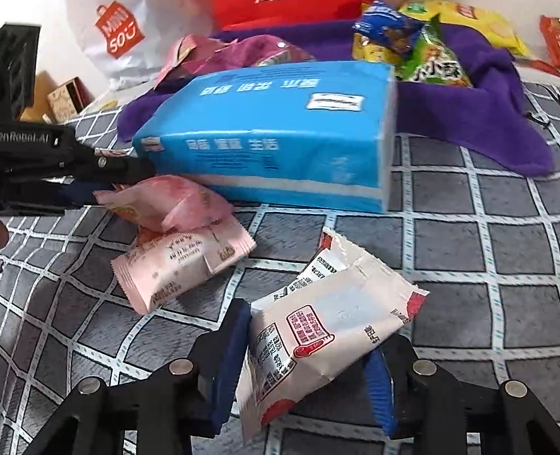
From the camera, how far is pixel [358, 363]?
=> Pixel [358, 363] sits about 11.5 cm away.
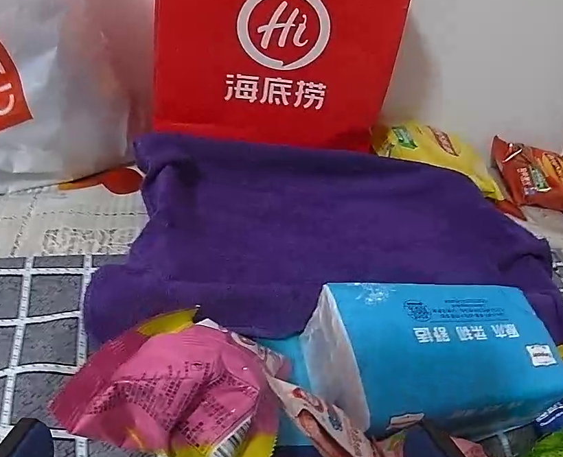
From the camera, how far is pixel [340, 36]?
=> Pixel [340, 36] sits about 36.8 cm away.
